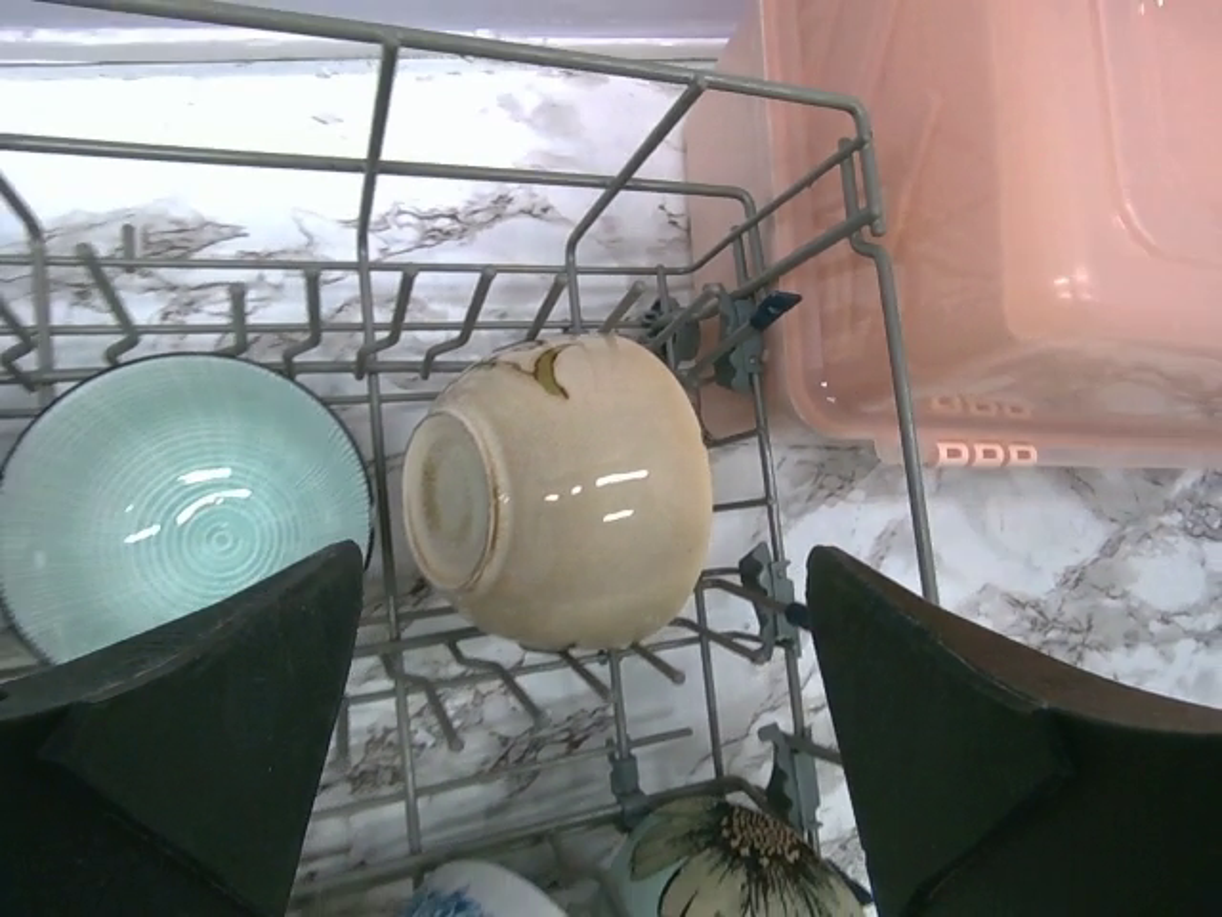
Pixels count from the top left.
Planning a pinch grasp on the beige bowl at x=558, y=482: how wide is it?
(A) 219 millimeters
(B) 105 millimeters
=> (B)
Of the rack at x=422, y=658 and the beige bowl at x=558, y=482, which lies nearer to the camera?
(A) the beige bowl
(B) the rack
=> (A)
Give the depth of the teal bowl at x=184, y=476 relative to the camera.
(A) 132 millimeters
(B) 258 millimeters
=> (B)
